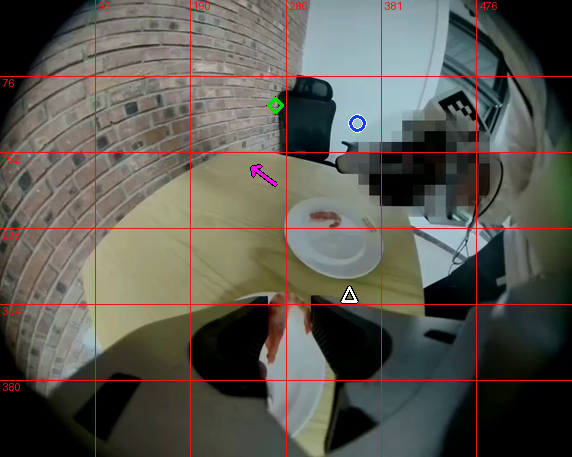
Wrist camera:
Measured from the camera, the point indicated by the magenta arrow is 352 mm away.
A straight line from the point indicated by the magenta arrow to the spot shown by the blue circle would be 1225 mm long.
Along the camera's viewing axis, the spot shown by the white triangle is 147 mm out.
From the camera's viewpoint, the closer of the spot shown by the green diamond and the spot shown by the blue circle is the spot shown by the green diamond.
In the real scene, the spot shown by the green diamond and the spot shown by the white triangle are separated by 1200 mm, point to point.
